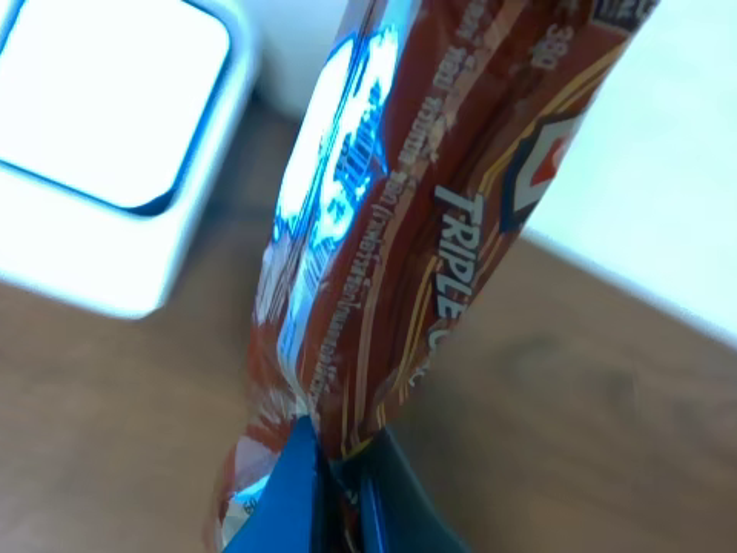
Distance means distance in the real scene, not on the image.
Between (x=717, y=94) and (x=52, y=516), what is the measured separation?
1.027 ft

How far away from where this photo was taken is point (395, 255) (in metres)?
0.071

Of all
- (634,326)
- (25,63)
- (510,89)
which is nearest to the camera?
(510,89)

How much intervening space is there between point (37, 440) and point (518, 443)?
254mm

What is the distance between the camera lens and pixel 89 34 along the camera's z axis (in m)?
0.162

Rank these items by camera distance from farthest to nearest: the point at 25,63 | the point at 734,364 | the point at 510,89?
the point at 734,364
the point at 25,63
the point at 510,89

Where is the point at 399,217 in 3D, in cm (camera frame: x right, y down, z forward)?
(0.4, -0.8, 6.9)

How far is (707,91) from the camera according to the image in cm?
20.4

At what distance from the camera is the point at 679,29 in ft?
0.604

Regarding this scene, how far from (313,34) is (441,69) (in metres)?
0.180

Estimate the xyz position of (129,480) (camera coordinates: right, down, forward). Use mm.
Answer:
(-102, 87, 206)

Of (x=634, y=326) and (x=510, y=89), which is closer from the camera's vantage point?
(x=510, y=89)

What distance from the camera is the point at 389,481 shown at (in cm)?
6.8

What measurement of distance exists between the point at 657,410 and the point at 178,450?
332 millimetres

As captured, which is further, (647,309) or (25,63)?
(647,309)

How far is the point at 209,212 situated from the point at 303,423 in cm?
18.7

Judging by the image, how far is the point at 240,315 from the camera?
24.5 cm

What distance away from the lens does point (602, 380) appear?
353 mm

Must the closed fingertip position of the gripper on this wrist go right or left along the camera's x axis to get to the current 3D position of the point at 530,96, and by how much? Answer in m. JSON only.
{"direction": "right", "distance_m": 0.027}

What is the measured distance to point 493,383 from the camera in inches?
12.14

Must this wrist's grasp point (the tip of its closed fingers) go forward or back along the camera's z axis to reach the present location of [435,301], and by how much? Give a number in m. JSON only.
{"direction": "back", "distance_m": 0.021}

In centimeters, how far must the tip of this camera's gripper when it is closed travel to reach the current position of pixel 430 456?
19.7

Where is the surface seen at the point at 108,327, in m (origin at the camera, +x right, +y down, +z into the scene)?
(-0.117, 0.023, 0.215)

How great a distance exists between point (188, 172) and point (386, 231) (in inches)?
5.05

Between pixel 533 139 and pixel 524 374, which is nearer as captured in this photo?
pixel 533 139

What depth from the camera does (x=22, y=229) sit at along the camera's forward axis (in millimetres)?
155

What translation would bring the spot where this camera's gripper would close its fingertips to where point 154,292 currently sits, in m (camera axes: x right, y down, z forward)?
(-0.069, -0.029, 0.078)
